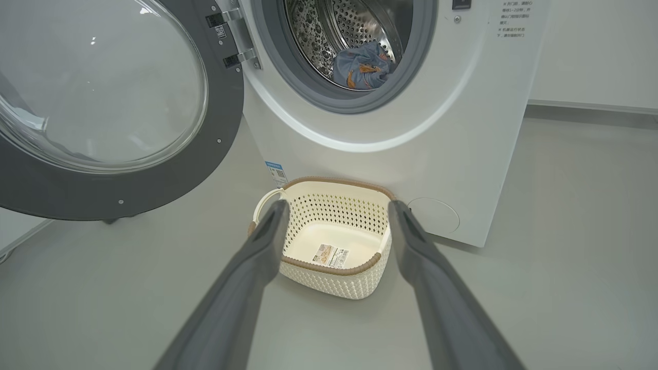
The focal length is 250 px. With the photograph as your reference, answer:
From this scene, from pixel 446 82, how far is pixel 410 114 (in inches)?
3.12

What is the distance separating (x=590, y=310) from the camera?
0.429 meters

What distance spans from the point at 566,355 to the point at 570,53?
0.866 m

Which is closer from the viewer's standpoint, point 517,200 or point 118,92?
point 118,92

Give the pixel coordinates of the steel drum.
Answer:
(355,26)

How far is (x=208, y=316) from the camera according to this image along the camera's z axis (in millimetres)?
62

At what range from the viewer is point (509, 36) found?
0.293 m

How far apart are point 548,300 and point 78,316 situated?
110.1 cm

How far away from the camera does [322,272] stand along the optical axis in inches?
17.78

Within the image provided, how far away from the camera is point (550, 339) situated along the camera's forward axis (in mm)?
412

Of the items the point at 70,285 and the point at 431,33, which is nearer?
the point at 431,33

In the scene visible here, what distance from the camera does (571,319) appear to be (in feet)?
1.399

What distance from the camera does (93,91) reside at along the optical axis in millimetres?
362

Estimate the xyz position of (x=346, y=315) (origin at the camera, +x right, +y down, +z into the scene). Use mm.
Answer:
(38, 236, 519)

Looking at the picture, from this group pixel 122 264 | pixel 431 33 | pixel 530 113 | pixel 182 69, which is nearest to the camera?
pixel 431 33

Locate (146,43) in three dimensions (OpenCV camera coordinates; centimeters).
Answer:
(-29.1, -25.5, 39.0)

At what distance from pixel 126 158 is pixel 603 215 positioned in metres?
1.027

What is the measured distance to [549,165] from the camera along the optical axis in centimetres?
73.0
